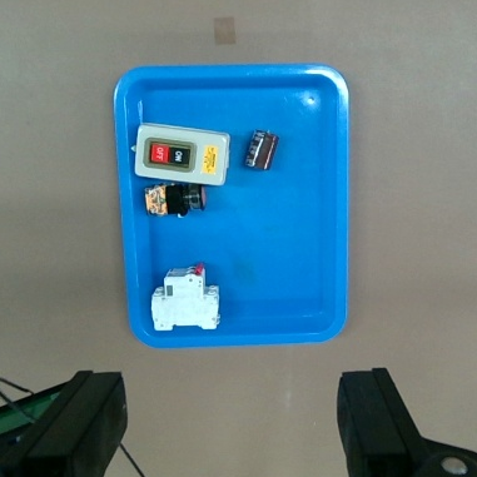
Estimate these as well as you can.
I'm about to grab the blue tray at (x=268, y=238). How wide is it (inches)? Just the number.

10.3

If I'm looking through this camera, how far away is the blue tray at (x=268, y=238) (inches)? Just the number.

23.7

